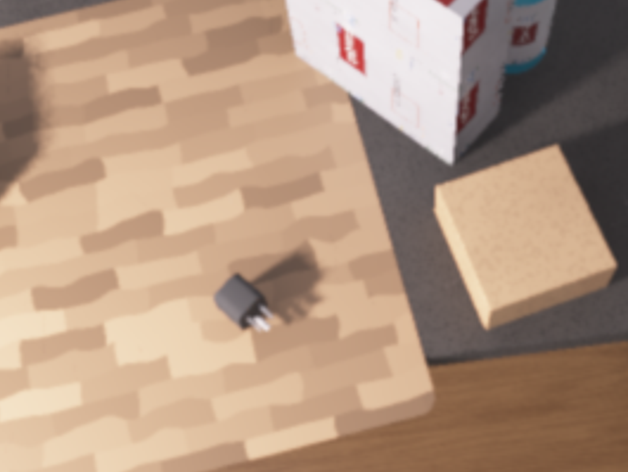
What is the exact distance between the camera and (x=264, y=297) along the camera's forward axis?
0.810m

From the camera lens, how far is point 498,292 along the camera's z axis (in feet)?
2.539

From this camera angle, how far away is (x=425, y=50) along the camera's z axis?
741 millimetres

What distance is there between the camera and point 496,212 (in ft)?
2.616

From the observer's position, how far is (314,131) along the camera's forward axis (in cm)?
88.7
